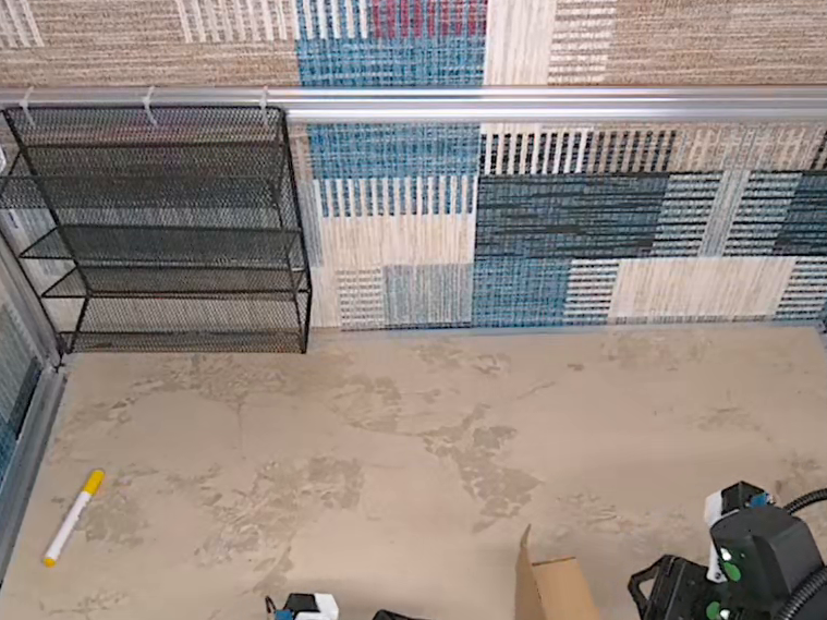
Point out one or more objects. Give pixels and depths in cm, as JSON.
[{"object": "black wire mesh shelf", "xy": [144, 228], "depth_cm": 112.6}]
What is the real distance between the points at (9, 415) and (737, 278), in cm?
106.8
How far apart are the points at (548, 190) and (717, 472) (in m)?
0.44
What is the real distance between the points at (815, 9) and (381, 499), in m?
0.76
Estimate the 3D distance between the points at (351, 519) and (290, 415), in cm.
19.4
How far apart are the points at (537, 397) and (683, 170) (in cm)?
35.7
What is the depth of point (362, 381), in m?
1.18
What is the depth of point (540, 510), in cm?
104.8
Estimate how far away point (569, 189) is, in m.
1.11
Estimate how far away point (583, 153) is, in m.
1.06
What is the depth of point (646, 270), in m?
1.23
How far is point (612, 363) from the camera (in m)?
1.21
